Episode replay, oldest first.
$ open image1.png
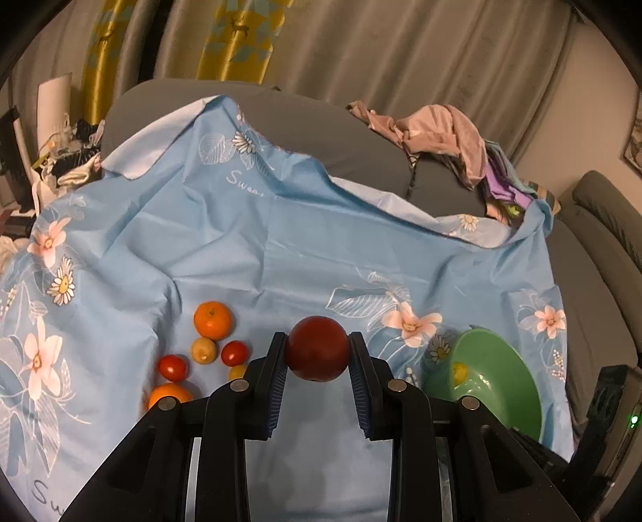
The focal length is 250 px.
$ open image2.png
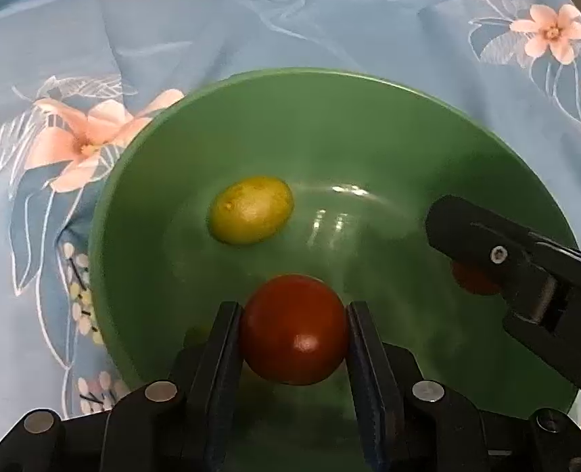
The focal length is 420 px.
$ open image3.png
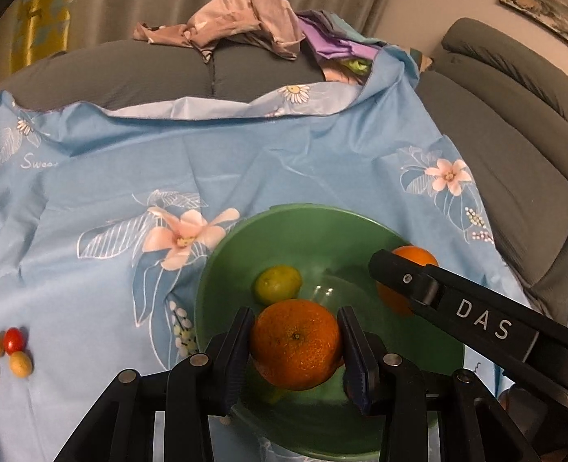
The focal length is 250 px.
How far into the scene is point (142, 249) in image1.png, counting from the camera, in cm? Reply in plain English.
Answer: Roughly 27.1 cm.
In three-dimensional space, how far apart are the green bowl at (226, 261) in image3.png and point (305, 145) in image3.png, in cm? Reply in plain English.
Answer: Roughly 32.3 cm.
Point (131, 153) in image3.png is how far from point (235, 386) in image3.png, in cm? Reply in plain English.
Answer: Approximately 42.0 cm.
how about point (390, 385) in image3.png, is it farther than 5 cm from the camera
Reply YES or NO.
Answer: YES.
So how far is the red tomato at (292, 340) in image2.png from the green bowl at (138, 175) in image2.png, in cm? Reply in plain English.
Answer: Straight line: 9.7 cm.
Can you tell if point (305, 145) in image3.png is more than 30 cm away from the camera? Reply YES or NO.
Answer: YES.
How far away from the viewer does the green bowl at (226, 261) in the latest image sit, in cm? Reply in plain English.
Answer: The depth is 18.0 cm.
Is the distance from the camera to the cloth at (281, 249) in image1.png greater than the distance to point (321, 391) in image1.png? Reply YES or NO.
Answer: YES.
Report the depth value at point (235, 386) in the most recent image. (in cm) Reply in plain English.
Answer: Estimated at 7.5 cm.
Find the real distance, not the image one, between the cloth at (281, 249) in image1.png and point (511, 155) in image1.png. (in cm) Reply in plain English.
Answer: It comes to 141.4 cm.
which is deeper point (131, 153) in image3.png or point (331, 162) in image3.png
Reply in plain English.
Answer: That's point (331, 162) in image3.png.
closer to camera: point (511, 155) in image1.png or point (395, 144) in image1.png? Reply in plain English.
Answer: Should be point (395, 144) in image1.png.
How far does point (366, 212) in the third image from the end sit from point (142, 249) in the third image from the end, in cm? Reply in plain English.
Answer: Approximately 45.2 cm.
